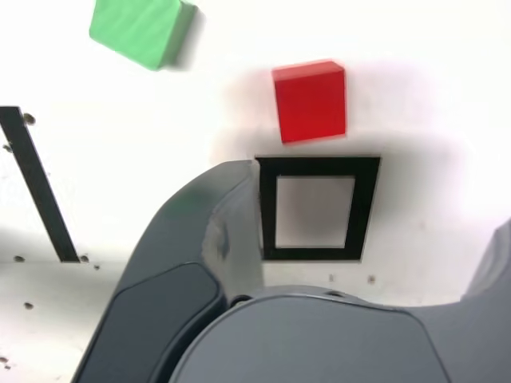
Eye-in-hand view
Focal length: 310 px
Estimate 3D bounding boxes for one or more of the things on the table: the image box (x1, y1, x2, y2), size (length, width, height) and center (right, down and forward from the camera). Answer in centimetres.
- red cube: [272, 61, 347, 144], [4.1, 4.0, 3.9], [3.3, -6.0, 20.0] cm

